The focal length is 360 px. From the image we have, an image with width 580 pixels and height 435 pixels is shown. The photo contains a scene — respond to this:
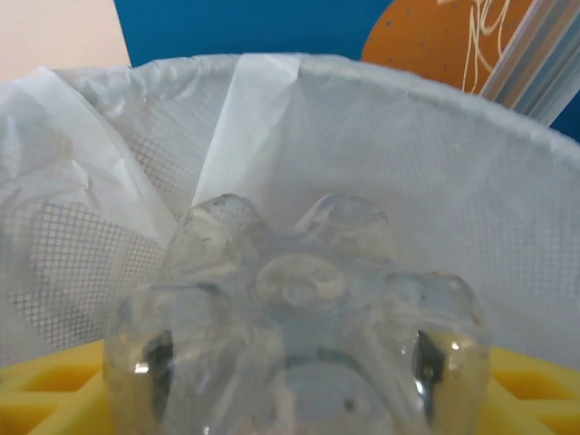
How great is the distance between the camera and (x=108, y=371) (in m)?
0.066

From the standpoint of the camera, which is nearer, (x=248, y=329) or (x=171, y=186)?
(x=248, y=329)

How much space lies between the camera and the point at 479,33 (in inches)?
9.39

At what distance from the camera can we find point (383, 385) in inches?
2.58

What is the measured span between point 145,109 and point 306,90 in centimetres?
6.6

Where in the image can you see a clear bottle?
(295, 307)

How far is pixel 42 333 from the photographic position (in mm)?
142

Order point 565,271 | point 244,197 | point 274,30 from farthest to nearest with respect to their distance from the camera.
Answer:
1. point 274,30
2. point 244,197
3. point 565,271

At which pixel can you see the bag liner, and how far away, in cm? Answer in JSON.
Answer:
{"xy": [381, 136], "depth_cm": 16.2}

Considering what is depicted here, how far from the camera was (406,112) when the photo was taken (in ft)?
0.500

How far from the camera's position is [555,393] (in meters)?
0.064

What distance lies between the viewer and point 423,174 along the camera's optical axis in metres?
0.165

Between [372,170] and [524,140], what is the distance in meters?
0.063

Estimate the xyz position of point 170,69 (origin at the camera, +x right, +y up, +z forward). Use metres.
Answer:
(-0.045, 0.057, 0.136)

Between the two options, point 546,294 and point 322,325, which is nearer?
point 322,325

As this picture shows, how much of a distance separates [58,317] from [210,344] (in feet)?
0.380

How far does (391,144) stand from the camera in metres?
0.163

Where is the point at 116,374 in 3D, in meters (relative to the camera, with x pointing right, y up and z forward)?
(-0.032, -0.029, 0.065)

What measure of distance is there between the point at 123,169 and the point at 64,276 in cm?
4.9
